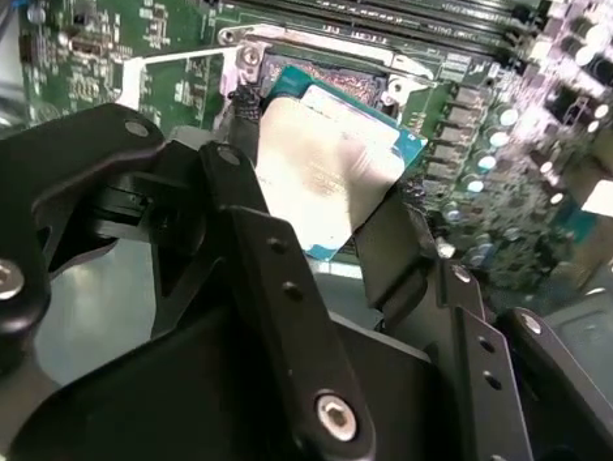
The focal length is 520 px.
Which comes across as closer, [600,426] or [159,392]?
[159,392]

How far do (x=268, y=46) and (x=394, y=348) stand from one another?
0.582 ft

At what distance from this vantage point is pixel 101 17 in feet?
0.74

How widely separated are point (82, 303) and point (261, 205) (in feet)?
0.63

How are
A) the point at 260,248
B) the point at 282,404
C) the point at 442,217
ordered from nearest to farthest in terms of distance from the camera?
the point at 282,404
the point at 260,248
the point at 442,217

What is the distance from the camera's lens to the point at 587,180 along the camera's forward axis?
26.0cm

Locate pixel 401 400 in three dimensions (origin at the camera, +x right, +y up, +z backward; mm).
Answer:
(14, -26, -82)

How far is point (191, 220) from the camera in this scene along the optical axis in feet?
0.37

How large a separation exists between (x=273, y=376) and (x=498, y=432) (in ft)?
0.12

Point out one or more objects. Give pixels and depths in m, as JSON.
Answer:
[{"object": "cpu", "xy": [322, 166], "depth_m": 0.148}]

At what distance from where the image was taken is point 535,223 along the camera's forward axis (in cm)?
29.9

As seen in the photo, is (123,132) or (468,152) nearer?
(123,132)

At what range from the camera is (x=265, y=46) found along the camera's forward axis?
0.23 m

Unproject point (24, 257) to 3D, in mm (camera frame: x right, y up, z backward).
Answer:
(-36, -3, -63)

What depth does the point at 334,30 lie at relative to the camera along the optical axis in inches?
9.05

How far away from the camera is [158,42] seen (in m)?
0.23

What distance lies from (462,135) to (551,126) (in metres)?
0.04

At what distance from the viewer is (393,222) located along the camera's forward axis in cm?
14.7
